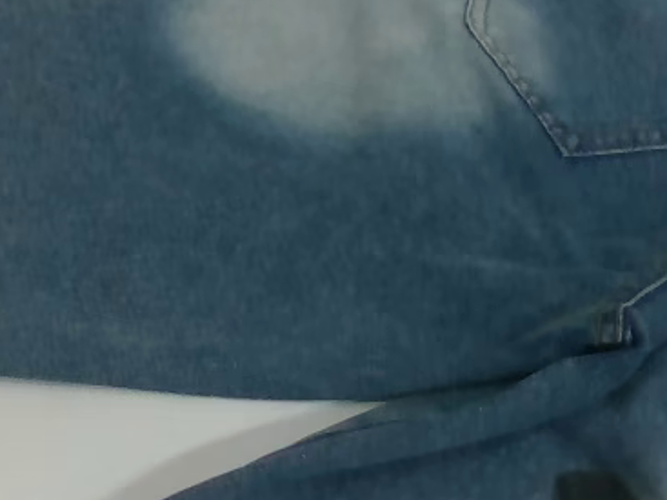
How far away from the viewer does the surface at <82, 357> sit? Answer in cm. ~23.3 cm
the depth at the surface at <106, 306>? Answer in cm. ~23.9 cm
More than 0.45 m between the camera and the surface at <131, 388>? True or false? false
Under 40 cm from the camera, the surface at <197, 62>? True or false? true
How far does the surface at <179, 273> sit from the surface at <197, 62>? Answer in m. ~0.055 m
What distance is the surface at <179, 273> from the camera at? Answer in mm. ~246 mm
